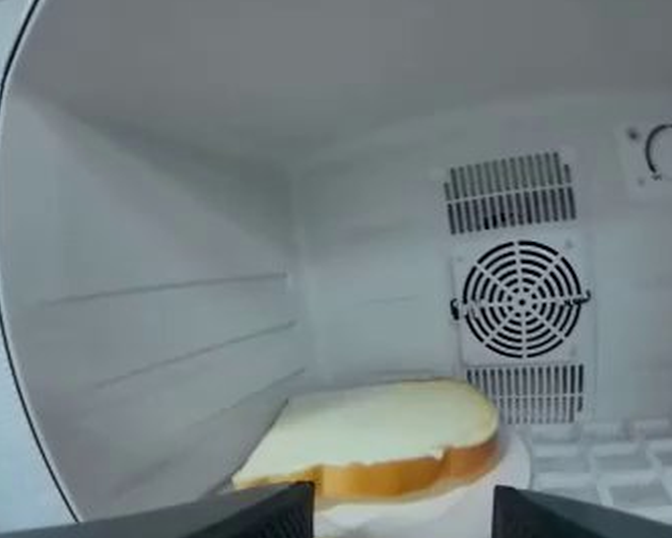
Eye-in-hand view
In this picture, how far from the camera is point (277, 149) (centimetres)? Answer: Approximately 21.6 centimetres.
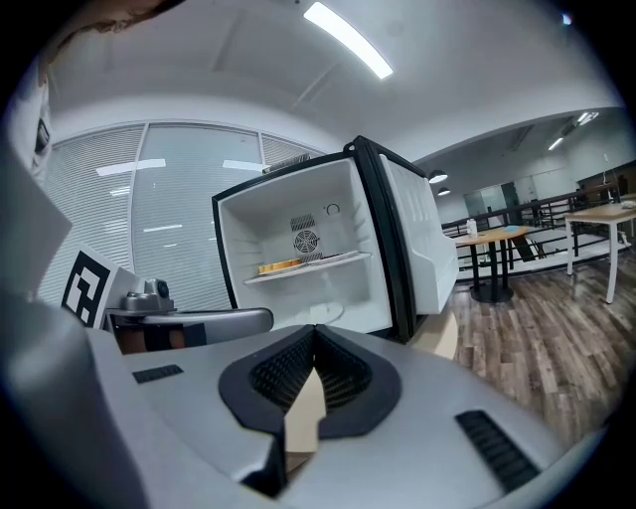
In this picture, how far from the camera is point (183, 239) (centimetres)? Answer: Approximately 78.4 centimetres.
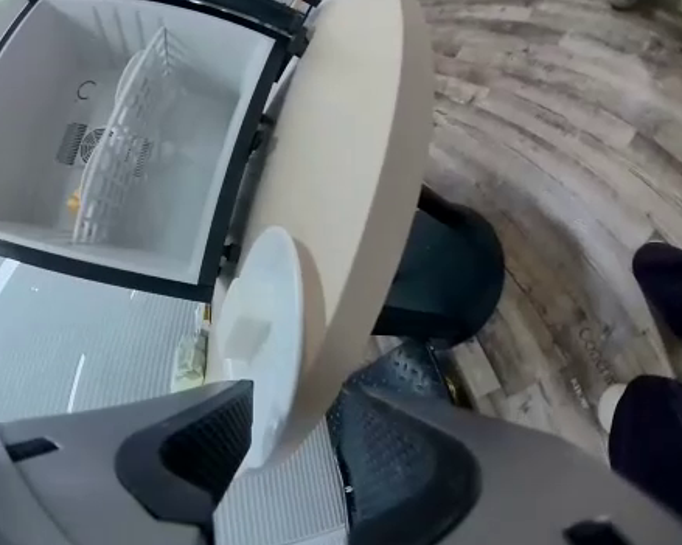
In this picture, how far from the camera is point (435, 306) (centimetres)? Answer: Approximately 83.0 centimetres.
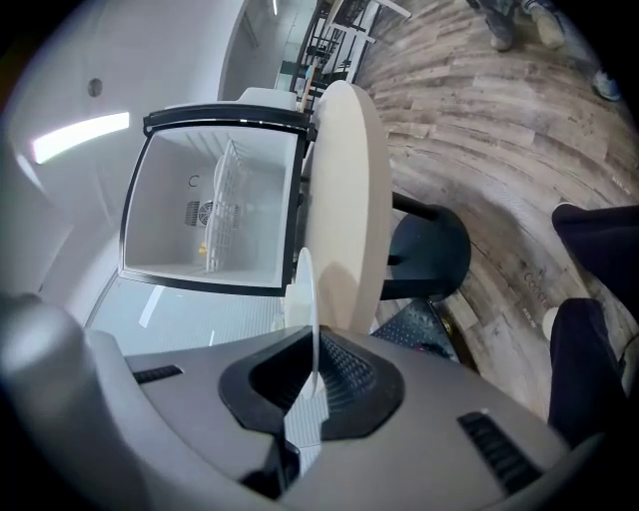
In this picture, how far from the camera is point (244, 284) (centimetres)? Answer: Approximately 29.1 centimetres.
